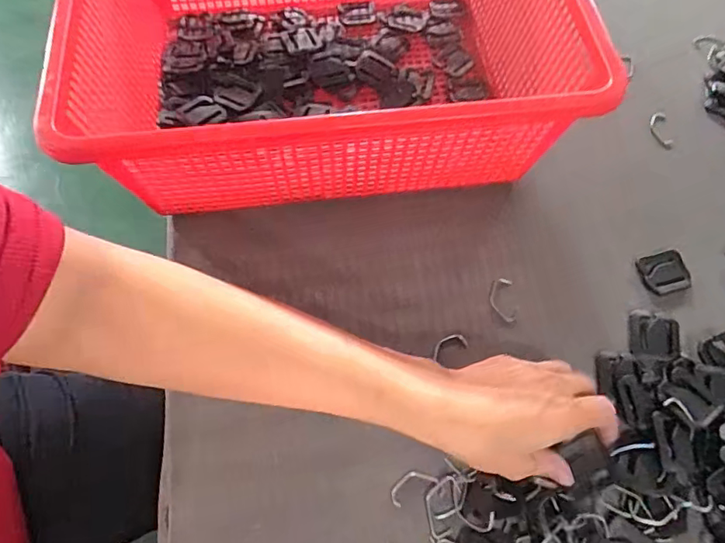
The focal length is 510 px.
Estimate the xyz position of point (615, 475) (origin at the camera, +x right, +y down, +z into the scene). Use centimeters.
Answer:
(17.1, 13.8, 34.6)

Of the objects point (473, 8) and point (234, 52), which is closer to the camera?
point (234, 52)

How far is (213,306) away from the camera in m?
0.279

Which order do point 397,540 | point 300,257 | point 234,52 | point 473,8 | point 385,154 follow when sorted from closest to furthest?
point 397,540 < point 385,154 < point 300,257 < point 234,52 < point 473,8

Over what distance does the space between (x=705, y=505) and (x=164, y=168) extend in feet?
1.377

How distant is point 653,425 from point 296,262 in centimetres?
28.4

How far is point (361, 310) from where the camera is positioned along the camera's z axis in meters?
0.395

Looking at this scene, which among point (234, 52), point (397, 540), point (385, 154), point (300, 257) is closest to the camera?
point (397, 540)

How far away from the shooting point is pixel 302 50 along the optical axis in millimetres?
496

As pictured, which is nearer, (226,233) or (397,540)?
(397,540)

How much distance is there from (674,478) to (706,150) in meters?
0.311

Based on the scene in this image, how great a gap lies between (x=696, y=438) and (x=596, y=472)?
0.237 ft

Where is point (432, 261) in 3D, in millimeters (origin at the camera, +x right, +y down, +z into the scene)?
(57, -8, 414)

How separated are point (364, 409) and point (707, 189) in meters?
0.383

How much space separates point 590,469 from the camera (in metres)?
0.346

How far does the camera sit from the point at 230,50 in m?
0.493

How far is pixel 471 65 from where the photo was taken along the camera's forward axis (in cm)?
50.8

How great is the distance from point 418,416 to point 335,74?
339mm

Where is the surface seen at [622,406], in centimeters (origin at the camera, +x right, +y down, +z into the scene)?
(18.4, 9.6, 36.3)

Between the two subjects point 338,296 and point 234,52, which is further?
point 234,52

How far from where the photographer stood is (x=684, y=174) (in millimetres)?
467

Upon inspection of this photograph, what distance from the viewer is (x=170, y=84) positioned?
471 millimetres

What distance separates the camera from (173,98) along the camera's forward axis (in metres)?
0.467
